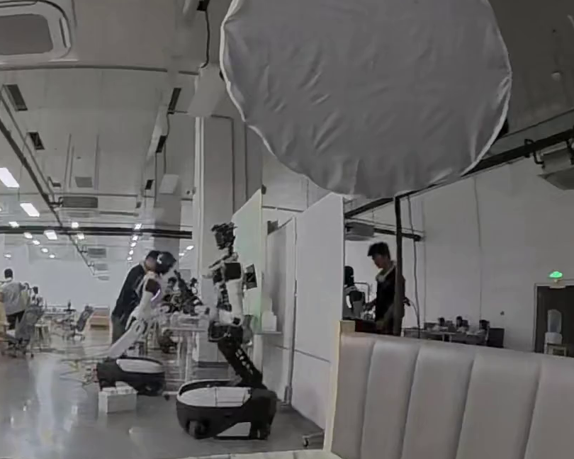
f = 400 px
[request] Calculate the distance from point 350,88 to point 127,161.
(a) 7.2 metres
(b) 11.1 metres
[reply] a
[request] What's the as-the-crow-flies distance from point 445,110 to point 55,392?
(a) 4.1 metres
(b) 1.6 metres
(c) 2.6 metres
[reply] a
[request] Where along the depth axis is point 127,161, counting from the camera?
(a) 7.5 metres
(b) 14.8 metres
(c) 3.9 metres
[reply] a
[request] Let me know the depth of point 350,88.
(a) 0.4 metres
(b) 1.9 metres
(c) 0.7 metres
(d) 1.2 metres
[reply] d
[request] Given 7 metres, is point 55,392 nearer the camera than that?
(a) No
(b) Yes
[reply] b
